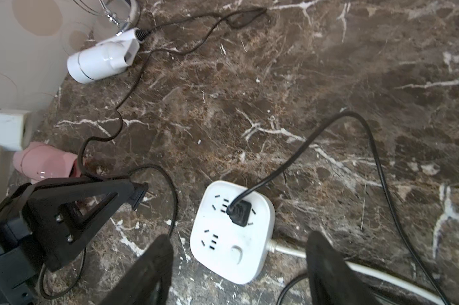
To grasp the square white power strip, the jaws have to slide left.
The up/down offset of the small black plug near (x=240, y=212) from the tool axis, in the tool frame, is 0.13 m down.
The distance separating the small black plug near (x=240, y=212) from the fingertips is 0.18 m.
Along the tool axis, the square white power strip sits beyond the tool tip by 0.11 m.
